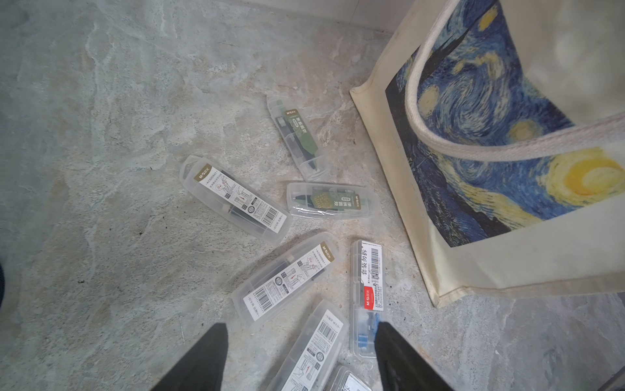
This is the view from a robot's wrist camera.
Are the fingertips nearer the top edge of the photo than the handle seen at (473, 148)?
No.
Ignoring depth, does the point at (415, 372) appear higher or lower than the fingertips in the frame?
The point at (415, 372) is lower in the frame.
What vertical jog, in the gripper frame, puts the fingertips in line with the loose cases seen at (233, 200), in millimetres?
Move the gripper 26mm down.
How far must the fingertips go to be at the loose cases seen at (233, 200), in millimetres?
Something like 195mm.
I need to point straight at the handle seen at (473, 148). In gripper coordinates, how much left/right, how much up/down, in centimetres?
You'd move 13.9cm to the right and 4.6cm up.
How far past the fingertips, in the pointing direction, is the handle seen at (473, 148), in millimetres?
About 116mm, forward only.
